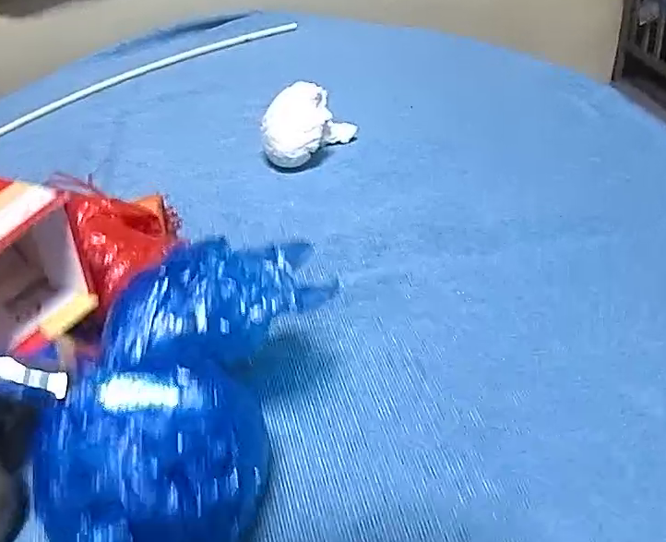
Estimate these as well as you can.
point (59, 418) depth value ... 5.4 inches
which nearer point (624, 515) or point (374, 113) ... point (624, 515)
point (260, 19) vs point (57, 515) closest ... point (57, 515)
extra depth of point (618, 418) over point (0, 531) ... 1.5 inches
